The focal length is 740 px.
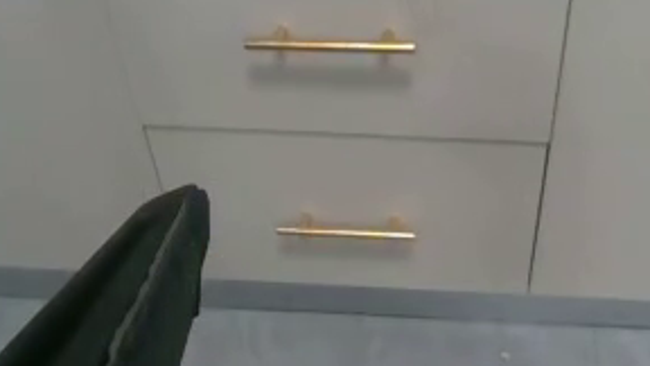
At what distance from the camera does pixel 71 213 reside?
0.88 m

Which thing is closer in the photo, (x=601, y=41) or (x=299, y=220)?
(x=601, y=41)

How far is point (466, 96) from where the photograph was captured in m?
0.69

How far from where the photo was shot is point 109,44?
71.4 cm

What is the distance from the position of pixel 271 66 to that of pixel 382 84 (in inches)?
4.03

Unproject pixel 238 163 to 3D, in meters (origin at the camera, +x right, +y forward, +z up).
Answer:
(-0.086, 0.788, 0.019)

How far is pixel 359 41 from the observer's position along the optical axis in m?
0.67

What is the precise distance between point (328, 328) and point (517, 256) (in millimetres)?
261

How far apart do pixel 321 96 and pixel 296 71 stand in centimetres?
3.4

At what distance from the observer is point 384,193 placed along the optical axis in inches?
30.90

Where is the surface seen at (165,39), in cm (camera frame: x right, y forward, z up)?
(-13.9, 70.0, 12.7)

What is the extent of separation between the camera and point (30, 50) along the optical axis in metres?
0.73

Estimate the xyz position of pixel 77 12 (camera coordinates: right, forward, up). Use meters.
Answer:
(-0.212, 0.697, 0.148)

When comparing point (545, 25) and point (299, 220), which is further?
point (299, 220)

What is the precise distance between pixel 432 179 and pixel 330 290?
23.7cm

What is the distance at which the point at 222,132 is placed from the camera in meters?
0.76

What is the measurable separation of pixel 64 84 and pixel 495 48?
408mm

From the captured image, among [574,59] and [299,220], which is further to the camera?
[299,220]

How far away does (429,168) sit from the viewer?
755mm

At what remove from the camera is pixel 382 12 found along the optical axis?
0.65m

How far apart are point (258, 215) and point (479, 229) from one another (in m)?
0.24
